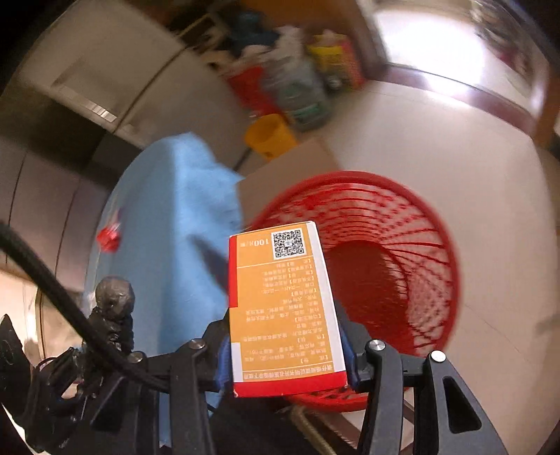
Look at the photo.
Q: Relative to the orange box seen at [286, 348], is the red lattice basket seen at [391, 266] up or down in the image?
A: up
Q: To reach the orange box seen at [286, 348], which is stationary, would the red lattice basket seen at [391, 266] move closer to the camera or farther from the camera?
A: closer
Q: Taking the orange box seen at [286, 348] as reference, does the red lattice basket seen at [391, 266] lie to the right or left of it in the picture?
A: right
Q: Is the orange box seen at [286, 348] narrow enough for the robot's fingers, which open to 10 cm?
A: yes
